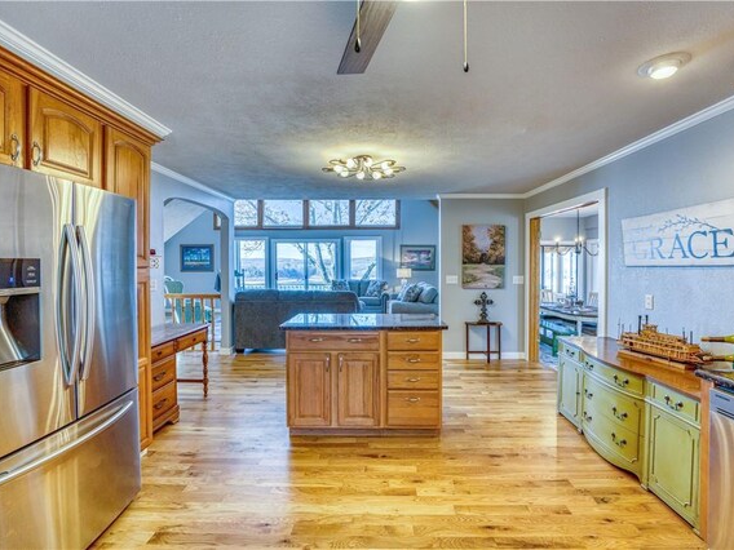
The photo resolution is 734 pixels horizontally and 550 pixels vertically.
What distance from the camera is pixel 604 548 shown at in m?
1.86

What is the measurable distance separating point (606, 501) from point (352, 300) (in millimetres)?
4082

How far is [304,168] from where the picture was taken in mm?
4007

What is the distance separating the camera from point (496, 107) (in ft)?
7.95

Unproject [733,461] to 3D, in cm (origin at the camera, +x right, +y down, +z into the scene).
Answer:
(162, 83, 165)

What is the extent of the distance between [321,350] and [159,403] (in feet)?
4.71

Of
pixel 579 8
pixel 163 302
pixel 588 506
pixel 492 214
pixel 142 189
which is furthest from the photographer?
pixel 492 214

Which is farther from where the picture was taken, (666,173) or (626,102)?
(666,173)

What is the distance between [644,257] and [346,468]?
285 centimetres

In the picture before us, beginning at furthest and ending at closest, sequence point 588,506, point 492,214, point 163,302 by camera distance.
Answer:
point 492,214
point 163,302
point 588,506

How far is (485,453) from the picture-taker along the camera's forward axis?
2768 mm

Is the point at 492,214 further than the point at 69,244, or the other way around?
the point at 492,214

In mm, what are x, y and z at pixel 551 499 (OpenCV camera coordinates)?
(1104, 1343, 2238)

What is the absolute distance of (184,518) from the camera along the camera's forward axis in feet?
6.83

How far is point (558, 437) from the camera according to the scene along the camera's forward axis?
302 cm

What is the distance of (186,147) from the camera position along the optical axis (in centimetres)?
332

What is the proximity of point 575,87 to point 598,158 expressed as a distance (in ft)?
5.74

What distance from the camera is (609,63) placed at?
189 cm

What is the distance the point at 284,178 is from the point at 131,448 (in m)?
3.20

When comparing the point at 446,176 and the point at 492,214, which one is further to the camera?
the point at 492,214

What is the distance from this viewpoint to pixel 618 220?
3.42 m

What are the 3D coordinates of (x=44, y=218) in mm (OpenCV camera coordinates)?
(-1382, -241, 1611)

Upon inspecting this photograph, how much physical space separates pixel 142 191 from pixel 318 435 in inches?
90.4
